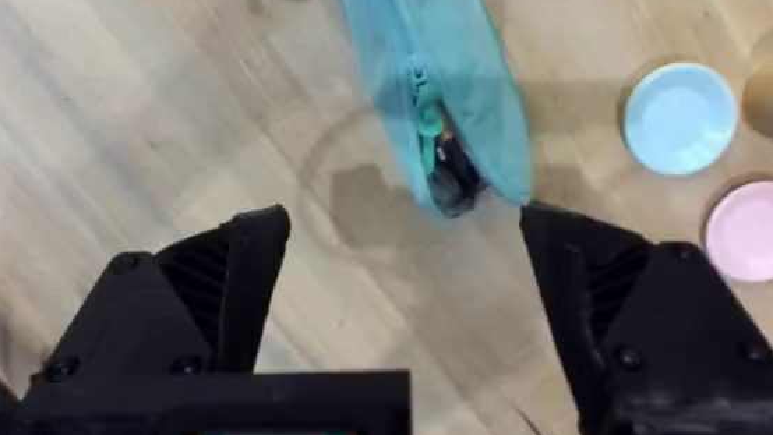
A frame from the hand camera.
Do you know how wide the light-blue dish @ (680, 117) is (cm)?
8.2 cm

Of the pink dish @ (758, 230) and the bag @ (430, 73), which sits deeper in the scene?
The pink dish

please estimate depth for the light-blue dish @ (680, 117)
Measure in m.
0.369 m

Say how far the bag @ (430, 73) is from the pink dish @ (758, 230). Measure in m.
0.292 m

